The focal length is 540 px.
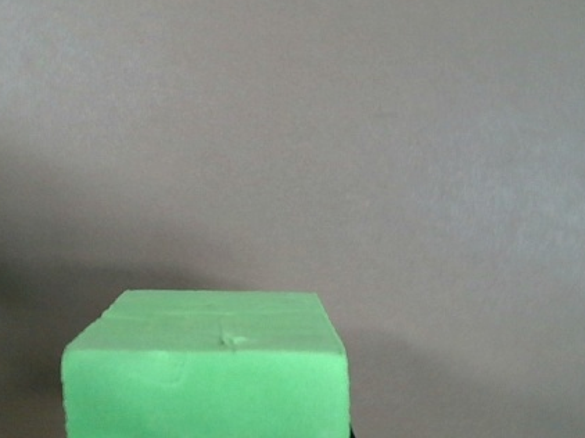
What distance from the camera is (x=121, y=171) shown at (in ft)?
0.816

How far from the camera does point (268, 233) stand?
24.9 cm

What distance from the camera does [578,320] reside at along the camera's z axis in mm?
249

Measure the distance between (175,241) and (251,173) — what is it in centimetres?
4.8

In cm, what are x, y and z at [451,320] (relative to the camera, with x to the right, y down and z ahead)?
(7.2, 4.6, 24.9)

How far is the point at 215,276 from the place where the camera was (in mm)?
249

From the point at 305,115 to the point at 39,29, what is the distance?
0.135m

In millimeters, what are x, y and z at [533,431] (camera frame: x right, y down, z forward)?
(109, 96, 249)

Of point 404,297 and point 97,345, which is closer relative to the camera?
point 97,345

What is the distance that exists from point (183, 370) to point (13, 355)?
0.186m

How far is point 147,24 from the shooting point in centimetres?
24.9

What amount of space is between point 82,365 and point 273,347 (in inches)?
1.51

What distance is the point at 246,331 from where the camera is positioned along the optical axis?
12.2cm

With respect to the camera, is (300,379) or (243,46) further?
(243,46)

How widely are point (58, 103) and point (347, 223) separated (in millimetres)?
148

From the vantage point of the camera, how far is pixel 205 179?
0.249m

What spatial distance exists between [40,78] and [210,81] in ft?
0.270

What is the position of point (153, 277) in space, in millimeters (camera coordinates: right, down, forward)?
(-66, 28, 249)

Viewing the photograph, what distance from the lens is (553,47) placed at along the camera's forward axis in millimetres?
249

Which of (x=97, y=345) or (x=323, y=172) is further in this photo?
(x=323, y=172)

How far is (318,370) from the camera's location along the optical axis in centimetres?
10.8
